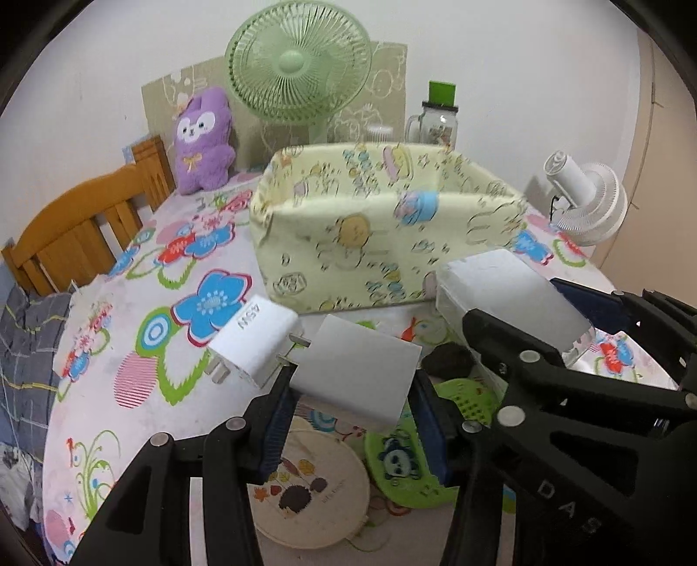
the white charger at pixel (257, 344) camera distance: 16.9 centimeters
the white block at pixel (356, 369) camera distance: 10.4 centimeters
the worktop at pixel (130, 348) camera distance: 19.3 centimeters
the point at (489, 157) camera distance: 59.4 centimeters
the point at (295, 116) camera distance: 32.8 centimeters
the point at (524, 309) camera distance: 10.6 centimeters
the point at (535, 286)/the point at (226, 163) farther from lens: The point at (226, 163)
